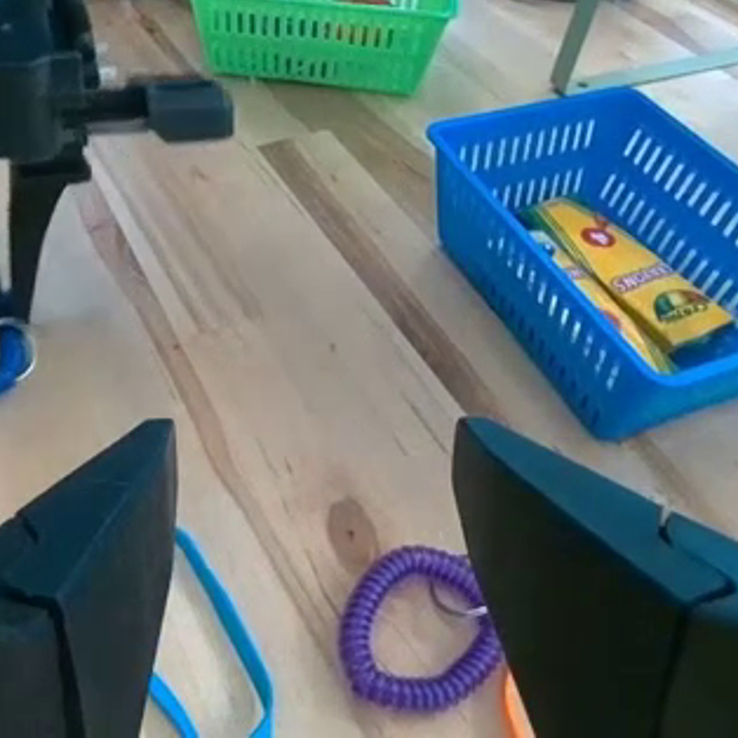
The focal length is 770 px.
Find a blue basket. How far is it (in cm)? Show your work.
Pixel: (656, 257)
Opposite edges: (518, 334), (735, 165)
Size in pixels = √((735 - 518)² + (334 - 165)²) = 275 px
Real size ≈ 11.8 cm
Distance = focal length × real size / size in pixels = 770 × 11.8 / 275 = 33.0 cm
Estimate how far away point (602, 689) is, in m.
0.07
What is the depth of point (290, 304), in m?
0.34
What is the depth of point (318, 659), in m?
0.23
